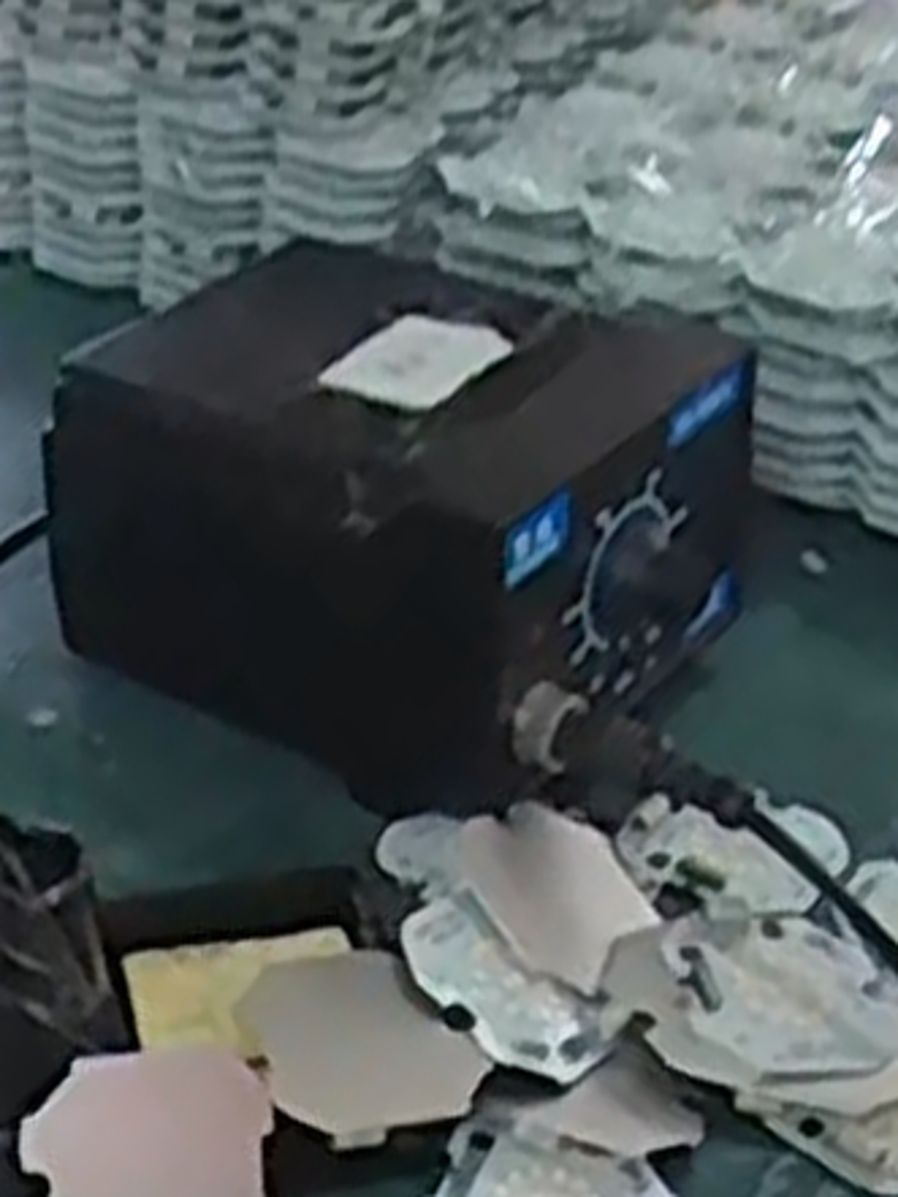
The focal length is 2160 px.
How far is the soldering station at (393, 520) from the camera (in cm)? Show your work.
Endpoints: (47, 525), (748, 525)
Actual size: about 17.7 cm
Size in the image = 748 - 47 = 701 px
Distance = focal length * actual size / size in the image = 2160 * 17.7 / 701 = 54.5 cm
